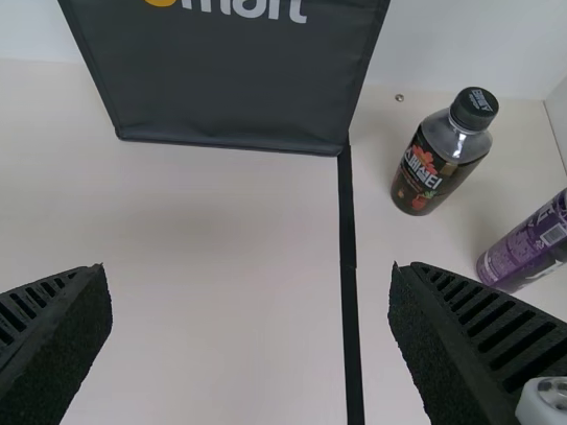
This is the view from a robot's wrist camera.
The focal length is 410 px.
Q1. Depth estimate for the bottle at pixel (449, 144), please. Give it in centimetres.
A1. It's 39.7 cm away.

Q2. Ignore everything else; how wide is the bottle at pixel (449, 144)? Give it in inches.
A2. 2.8 in wide.

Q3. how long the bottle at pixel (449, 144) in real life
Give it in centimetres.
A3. It comes to about 16.0 cm.

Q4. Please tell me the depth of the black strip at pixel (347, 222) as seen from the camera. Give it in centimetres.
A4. The depth is 49.8 cm.

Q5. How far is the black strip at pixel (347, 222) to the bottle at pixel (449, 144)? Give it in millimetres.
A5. Around 148 mm, point to point.

